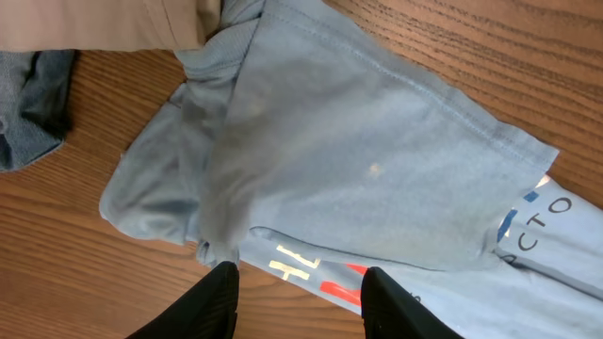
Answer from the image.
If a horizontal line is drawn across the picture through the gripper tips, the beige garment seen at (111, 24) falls above it.
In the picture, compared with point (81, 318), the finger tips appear higher.
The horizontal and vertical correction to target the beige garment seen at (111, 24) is 3.2 inches left and 2.8 inches up.
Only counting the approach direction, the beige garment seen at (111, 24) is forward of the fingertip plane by 2.9 inches.
